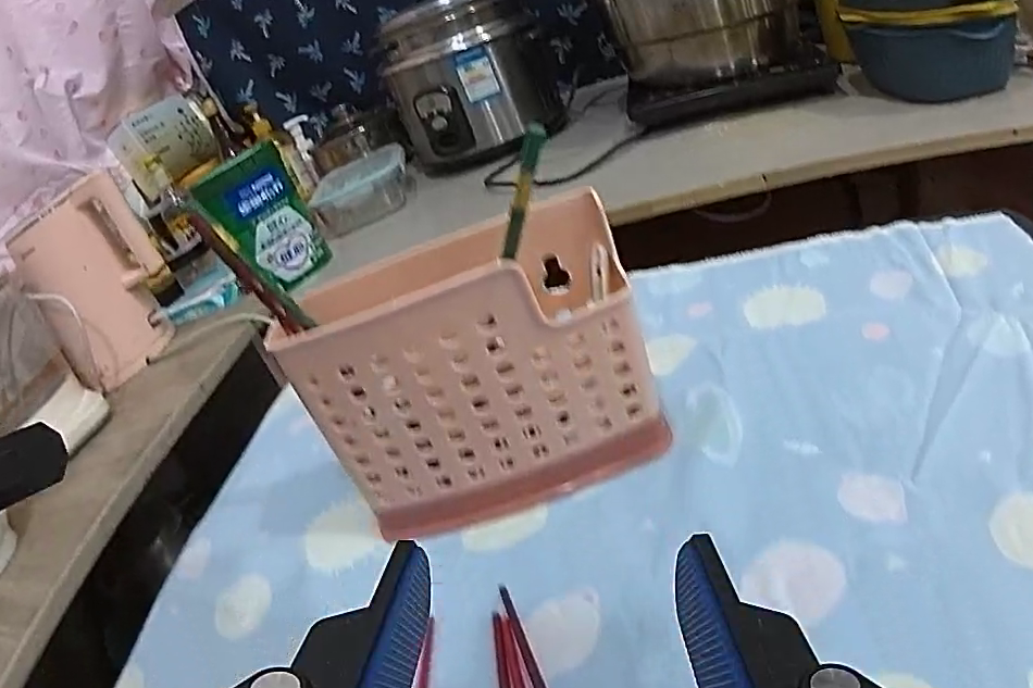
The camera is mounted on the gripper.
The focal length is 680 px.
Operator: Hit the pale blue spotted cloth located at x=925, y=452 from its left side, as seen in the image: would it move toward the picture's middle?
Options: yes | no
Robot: no
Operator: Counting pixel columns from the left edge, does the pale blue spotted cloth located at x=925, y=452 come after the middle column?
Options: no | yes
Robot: yes
